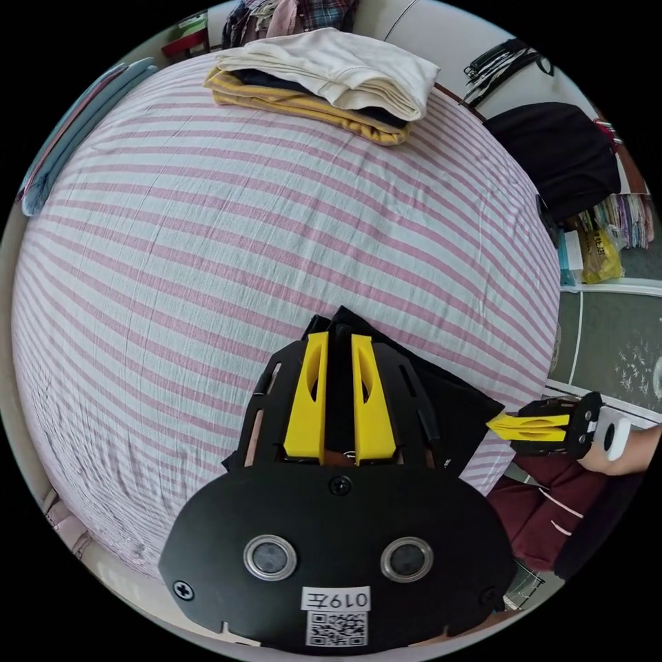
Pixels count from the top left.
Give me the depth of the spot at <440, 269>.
244 millimeters
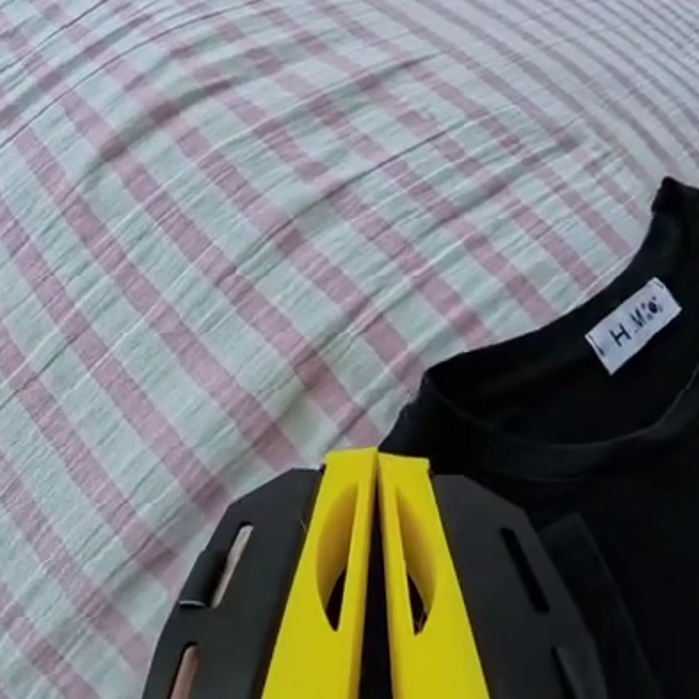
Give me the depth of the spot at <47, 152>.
274 millimeters
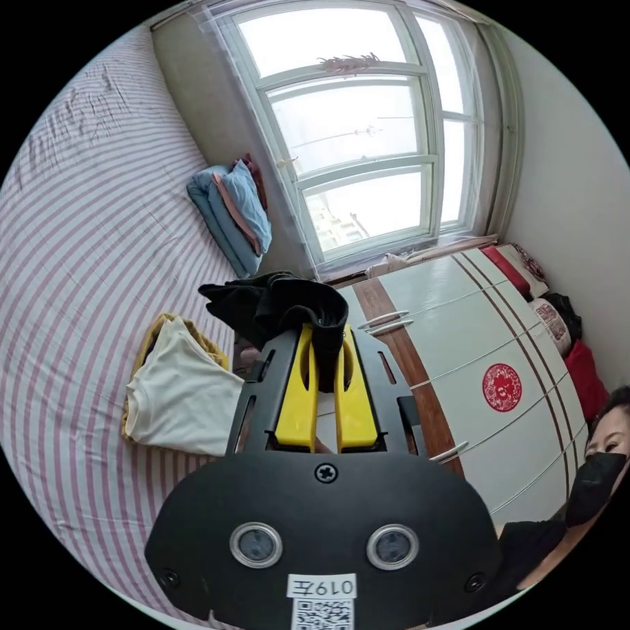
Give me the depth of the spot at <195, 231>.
742 millimeters
